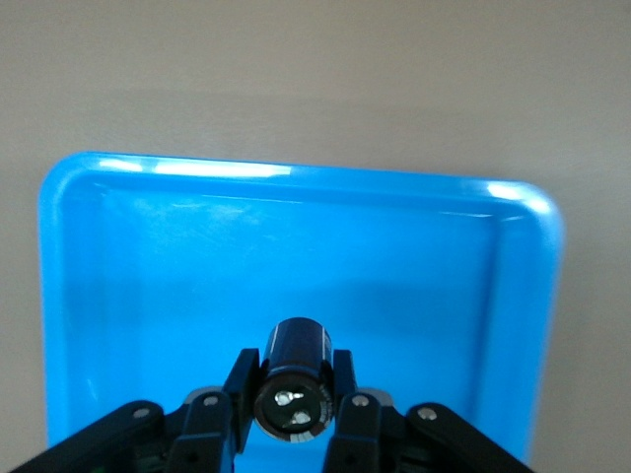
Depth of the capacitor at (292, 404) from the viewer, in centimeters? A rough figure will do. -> 13 centimeters
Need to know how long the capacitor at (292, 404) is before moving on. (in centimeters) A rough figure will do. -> 5 centimeters
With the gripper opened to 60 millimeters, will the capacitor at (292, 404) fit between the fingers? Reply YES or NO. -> YES
